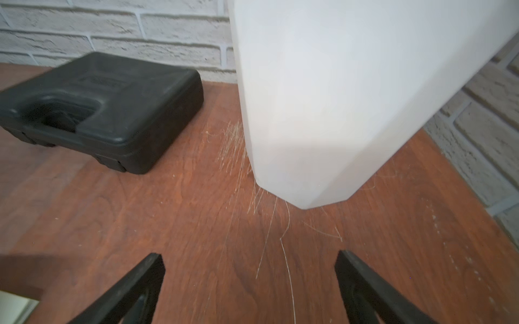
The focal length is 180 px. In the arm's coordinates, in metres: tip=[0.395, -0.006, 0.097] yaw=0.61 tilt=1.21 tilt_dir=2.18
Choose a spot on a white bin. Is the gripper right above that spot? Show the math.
White bin: pixel (337, 97)
Where the gripper would land: (253, 295)
Gap right in the image ≈ 0.049 m
Gap up in the image ≈ 0.070 m
Image right, in the arm's axes = (cos(yaw), sin(yaw)) = (cos(0.61), sin(0.61)) = (0.820, 0.573)
Image up, in the arm's axes = (-sin(yaw), cos(yaw)) = (-0.573, 0.820)
Move = gap right · image right + gap up · image up = 0.049 · (0.820, 0.573) + 0.070 · (-0.573, 0.820) = (0.000, 0.085) m
Goal = tip + move = (0.395, -0.006) + (0.000, 0.085) = (0.395, 0.079) m
Distance to move = √(0.000² + 0.085²) = 0.085 m
Lined up (within 0.02 m)? 0.085 ≥ 0.02, so no
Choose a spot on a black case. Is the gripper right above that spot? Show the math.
Black case: pixel (107, 107)
Where the gripper would land: (253, 295)
Gap right in the image ≈ -0.186 m
Gap up in the image ≈ 0.174 m
Image right, in the arm's axes = (cos(yaw), sin(yaw)) = (cos(0.61), sin(0.61)) = (0.820, 0.573)
Image up, in the arm's axes = (-sin(yaw), cos(yaw)) = (-0.573, 0.820)
Move = gap right · image right + gap up · image up = -0.186 · (0.820, 0.573) + 0.174 · (-0.573, 0.820) = (-0.252, 0.036) m
Goal = tip + move = (0.395, -0.006) + (-0.252, 0.036) = (0.143, 0.030) m
Distance to move = √((-0.252)² + 0.036²) = 0.255 m
Lined up (within 0.02 m)? 0.255 ≥ 0.02, so no
